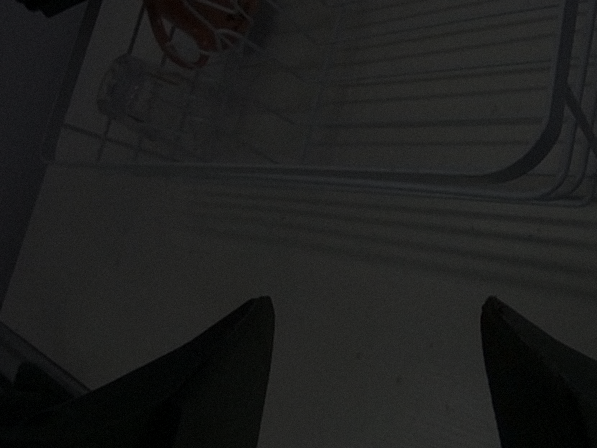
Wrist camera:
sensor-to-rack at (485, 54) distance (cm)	32.8
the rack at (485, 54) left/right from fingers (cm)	right by 6.2
